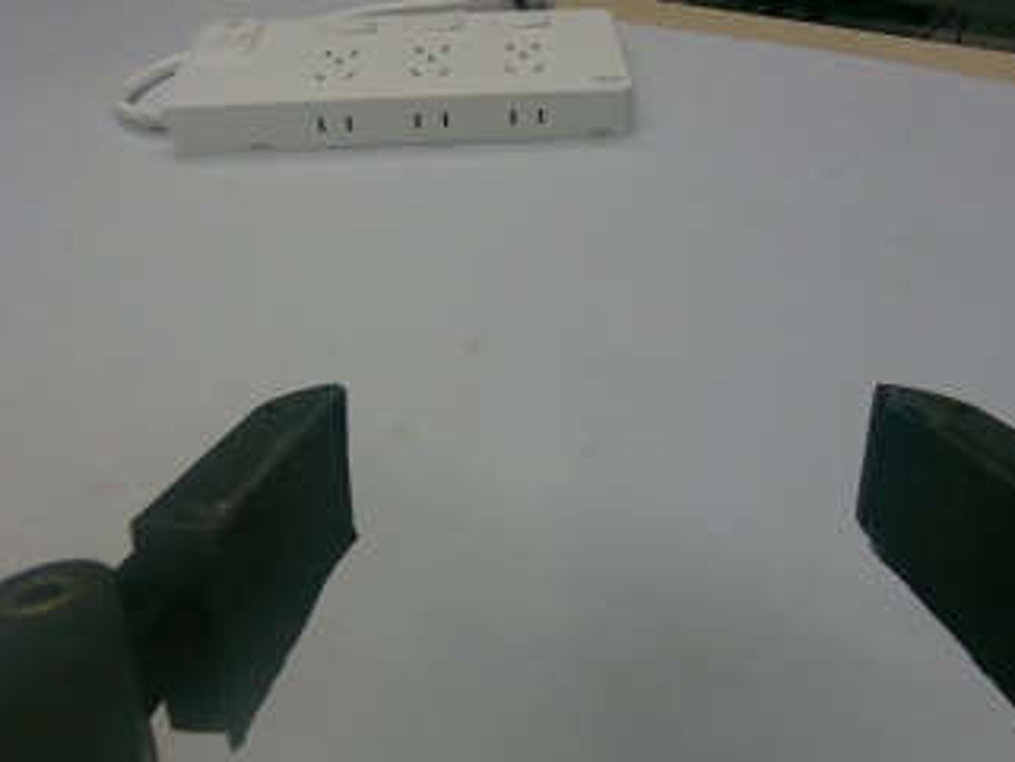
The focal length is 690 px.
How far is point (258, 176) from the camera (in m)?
0.31
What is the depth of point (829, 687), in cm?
16.7
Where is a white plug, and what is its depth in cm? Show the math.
Pixel: (442, 77)
Opposite edges: (168, 88), (624, 70)
Size in pixels = √((624 − 168)² + (88 − 70)²) = 456 px
Physical size ≈ 21.2 cm
Distance = focal length × physical size ÷ size in pixels = 690 × 21.2 ÷ 456 = 32.1 cm
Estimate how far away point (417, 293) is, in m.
0.26
